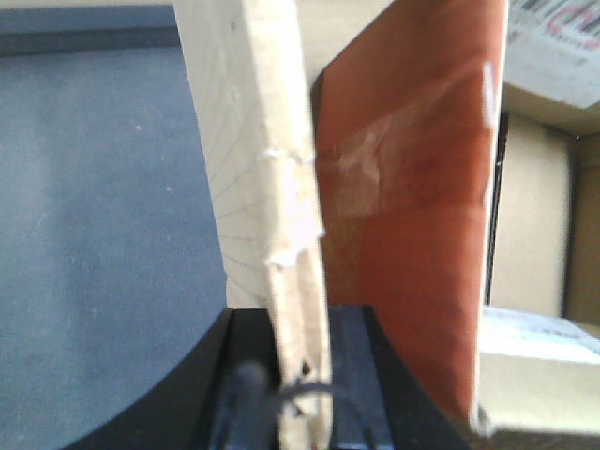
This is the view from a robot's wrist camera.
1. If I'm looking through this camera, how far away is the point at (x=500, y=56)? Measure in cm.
13.4
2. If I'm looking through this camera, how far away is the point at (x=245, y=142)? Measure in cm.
9.6
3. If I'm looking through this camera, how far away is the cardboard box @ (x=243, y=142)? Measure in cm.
9.8
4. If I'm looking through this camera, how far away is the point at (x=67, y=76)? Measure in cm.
65.8
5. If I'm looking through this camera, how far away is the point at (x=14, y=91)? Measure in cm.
63.0
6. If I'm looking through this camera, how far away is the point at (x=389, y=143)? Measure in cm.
17.8
